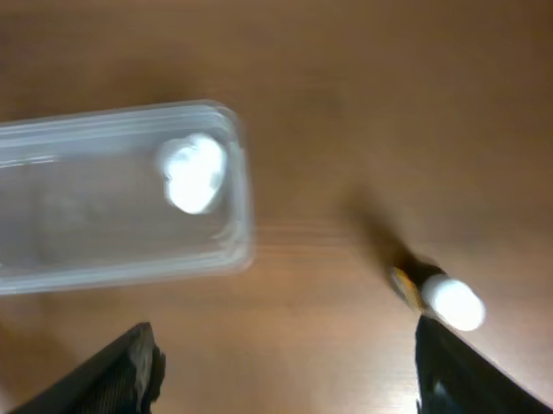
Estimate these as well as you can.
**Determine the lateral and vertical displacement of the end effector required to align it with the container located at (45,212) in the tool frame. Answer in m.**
Go 0.244 m to the left and 0.101 m down.

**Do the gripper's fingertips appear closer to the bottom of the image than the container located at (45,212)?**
Yes.

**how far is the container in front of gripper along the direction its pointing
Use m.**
The container is 0.286 m ahead.

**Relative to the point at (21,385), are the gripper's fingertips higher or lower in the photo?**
The gripper's fingertips are higher in the photo.

